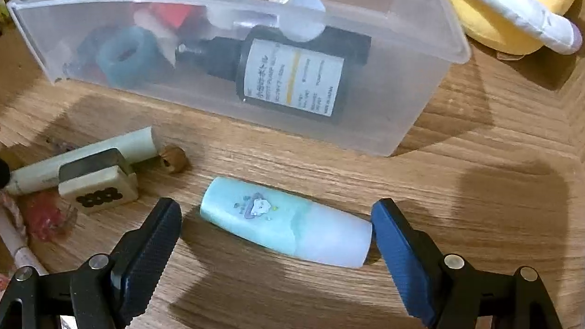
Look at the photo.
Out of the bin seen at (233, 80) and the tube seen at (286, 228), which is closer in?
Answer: the tube
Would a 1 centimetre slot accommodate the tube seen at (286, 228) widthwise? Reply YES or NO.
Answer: NO
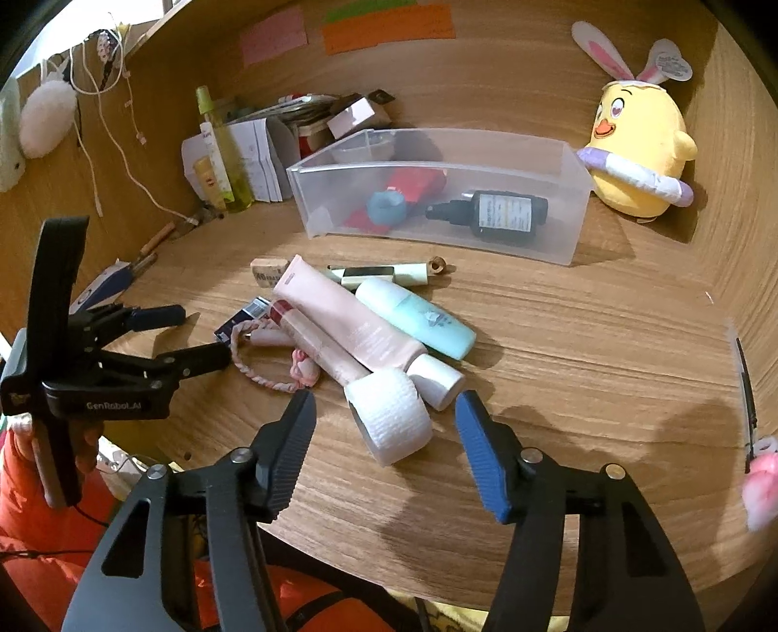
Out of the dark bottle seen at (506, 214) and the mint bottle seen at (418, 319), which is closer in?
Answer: the mint bottle
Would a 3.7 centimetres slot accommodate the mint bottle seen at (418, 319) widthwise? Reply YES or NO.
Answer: YES
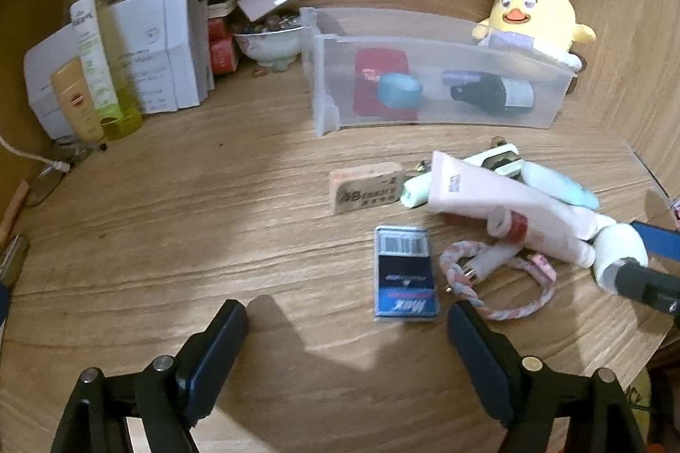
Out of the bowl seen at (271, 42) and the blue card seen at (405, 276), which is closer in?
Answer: the blue card
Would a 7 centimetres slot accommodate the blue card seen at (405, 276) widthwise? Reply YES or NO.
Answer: YES
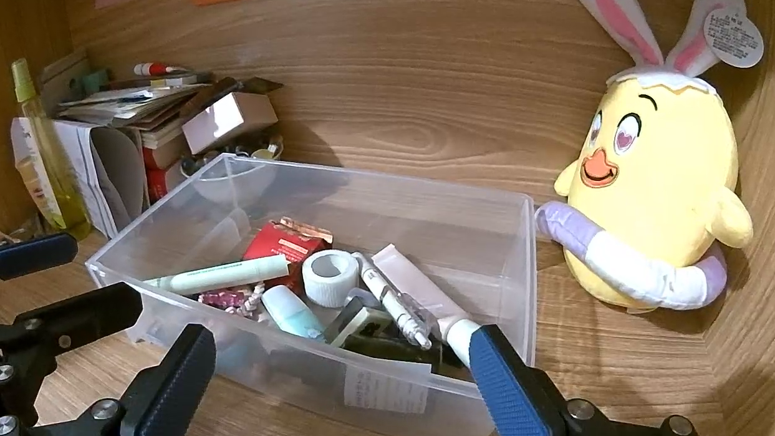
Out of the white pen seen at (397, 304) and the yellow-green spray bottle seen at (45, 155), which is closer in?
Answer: the white pen
